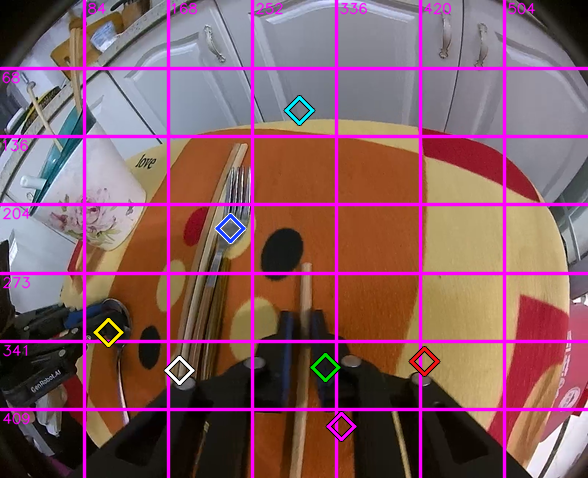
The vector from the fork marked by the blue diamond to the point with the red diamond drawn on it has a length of 15.5 centimeters.
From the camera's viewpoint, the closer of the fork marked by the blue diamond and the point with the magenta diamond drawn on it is the point with the magenta diamond drawn on it.
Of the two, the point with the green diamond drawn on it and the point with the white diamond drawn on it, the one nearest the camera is the point with the green diamond drawn on it.
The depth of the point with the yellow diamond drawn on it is 13.7 centimeters.
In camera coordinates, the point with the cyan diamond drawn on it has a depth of 45.3 centimeters.
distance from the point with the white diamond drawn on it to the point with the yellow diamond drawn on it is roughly 8.4 centimeters
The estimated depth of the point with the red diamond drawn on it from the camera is 10.2 centimeters.
